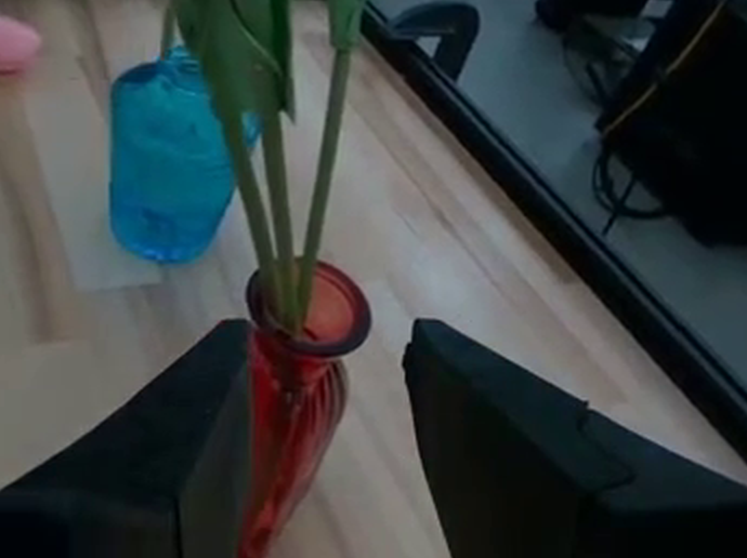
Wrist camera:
Moving the pink bud which way, right or left, would make it more off-centre in the picture? left
If this scene were split into depth-ordered layers for compositing, would the layer for the red vase sit above the layer for the pink bud? yes
If something struck the pink bud on its left as seen in the photo, would the pink bud move toward the middle or the edge of the frame? the middle
Pulled directly away from the camera, would the pink bud lead the way ahead of the red vase? yes
